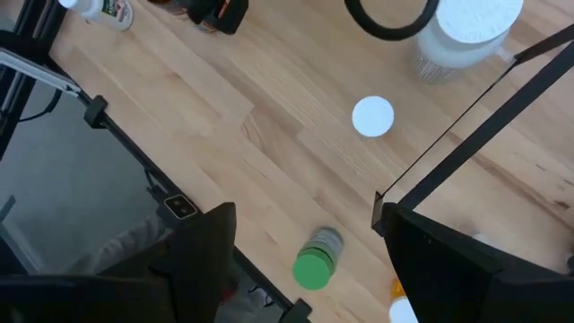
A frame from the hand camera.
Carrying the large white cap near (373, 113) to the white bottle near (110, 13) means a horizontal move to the left in the frame.
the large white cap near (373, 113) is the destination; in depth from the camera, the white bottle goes closer
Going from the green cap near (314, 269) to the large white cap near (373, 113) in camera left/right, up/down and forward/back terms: 2.1 in to the right, 6.8 in up and 1.8 in back.
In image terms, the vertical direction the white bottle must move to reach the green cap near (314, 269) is down.
